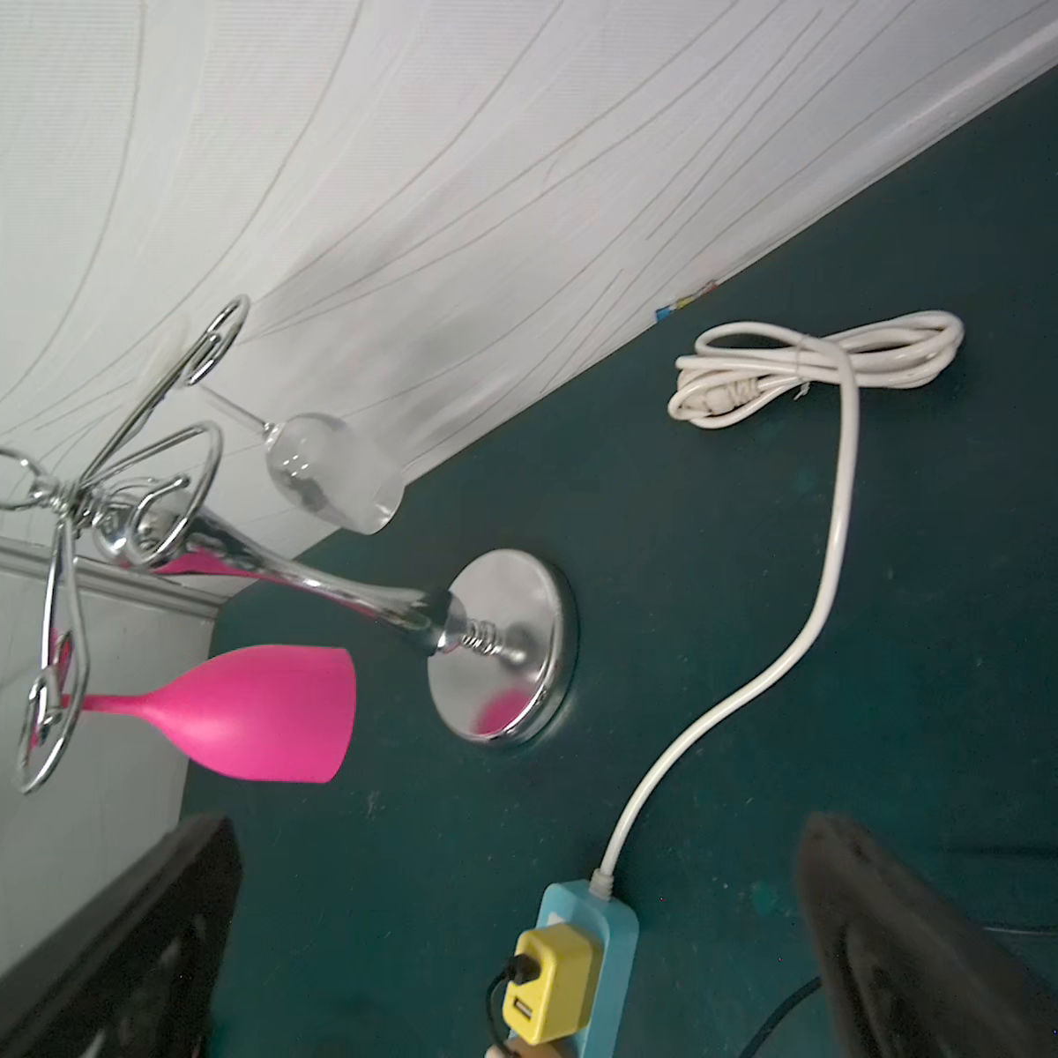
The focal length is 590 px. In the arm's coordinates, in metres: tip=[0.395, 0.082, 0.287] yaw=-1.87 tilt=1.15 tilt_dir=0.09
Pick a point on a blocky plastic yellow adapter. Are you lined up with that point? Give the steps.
Blocky plastic yellow adapter: pixel (548, 1004)
Where the gripper would land if lowered straight down: (891, 892)
Offset right in the image ≈ -0.159 m
Offset up in the image ≈ -0.047 m
Image right, in the arm's axes = (cos(yaw), sin(yaw)) = (cos(-1.87), sin(-1.87)) = (-0.295, -0.956)
Image up, in the arm's axes = (-sin(yaw), cos(yaw)) = (0.956, -0.295)
Move = offset right × image right + offset up × image up = -0.159 × (-0.295, -0.956) + (-0.047) × (0.956, -0.295) = (0.002, 0.166) m
Target = tip + move = (0.395, 0.082) + (0.002, 0.166) = (0.397, 0.248) m
Distance to move = √(0.002² + 0.166²) = 0.166 m
Lined up (within 0.02 m)? 0.166 ≥ 0.02, so no
